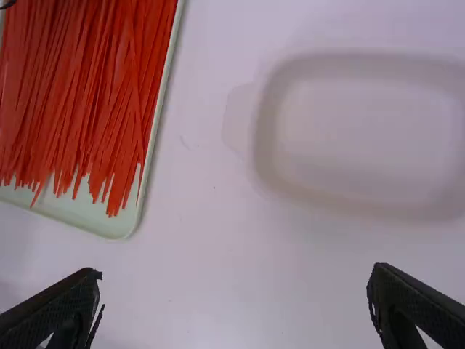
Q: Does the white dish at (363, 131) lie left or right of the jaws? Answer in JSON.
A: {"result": "right"}
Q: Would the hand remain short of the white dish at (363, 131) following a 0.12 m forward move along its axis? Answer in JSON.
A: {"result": true}
